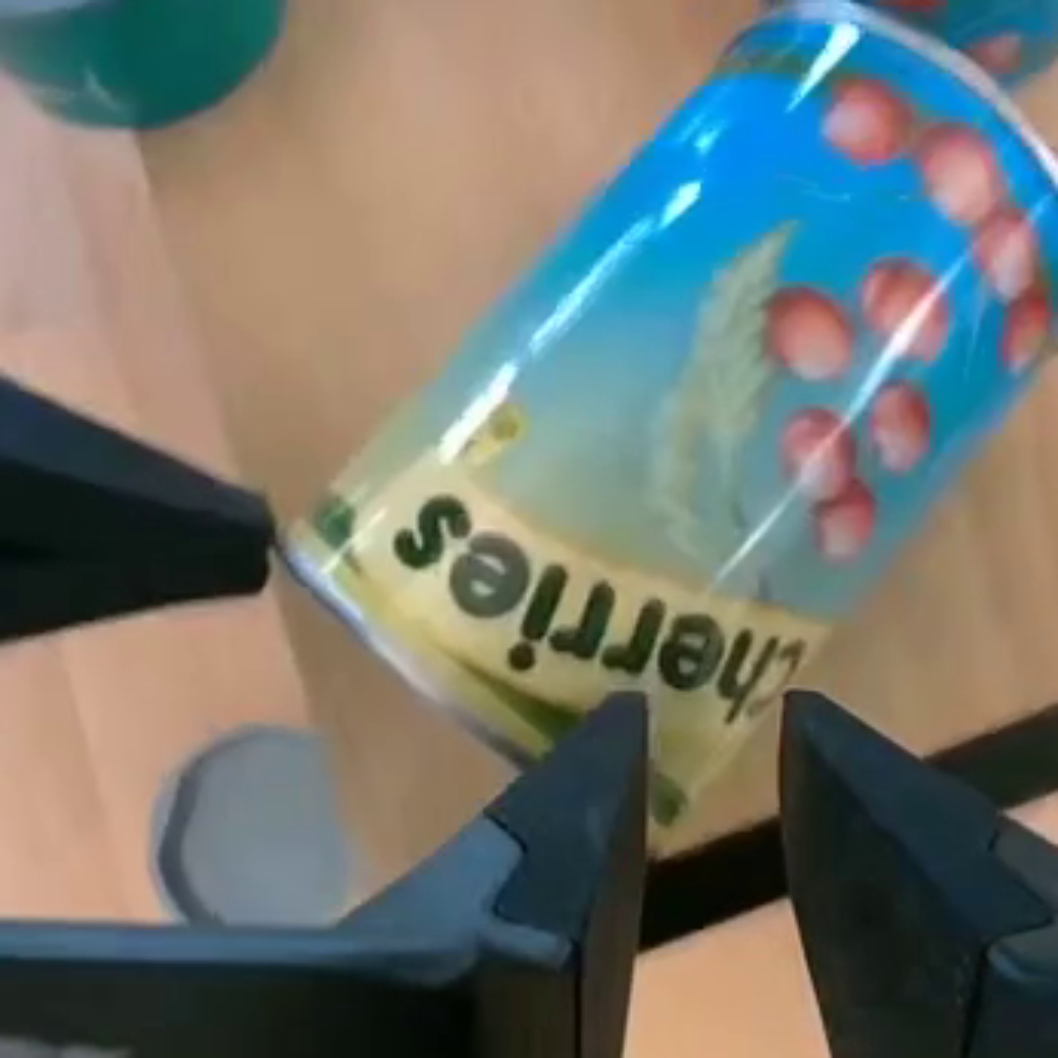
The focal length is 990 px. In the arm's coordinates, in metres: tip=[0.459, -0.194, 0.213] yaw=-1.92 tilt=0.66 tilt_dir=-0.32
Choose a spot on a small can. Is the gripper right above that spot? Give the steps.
Small can: pixel (628, 506)
Going straight down, the gripper lands at: (700, 745)
Offset right in the image ≈ -0.008 m
Offset up in the image ≈ 0.026 m
Image right, in the arm's axes = (cos(yaw), sin(yaw)) = (cos(-1.92), sin(-1.92)) = (-0.342, -0.940)
Image up, in the arm's axes = (-sin(yaw), cos(yaw)) = (0.940, -0.342)
Move = offset right · image right + offset up · image up = -0.008 · (-0.342, -0.940) + 0.026 · (0.940, -0.342) = (0.027, -0.001) m
Goal = tip + move = (0.459, -0.194) + (0.027, -0.001) = (0.486, -0.195) m
Length of the move = √(0.027² + (-0.001)²) = 0.027 m
Lined up (within 0.02 m)? 0.027 ≥ 0.02, so no
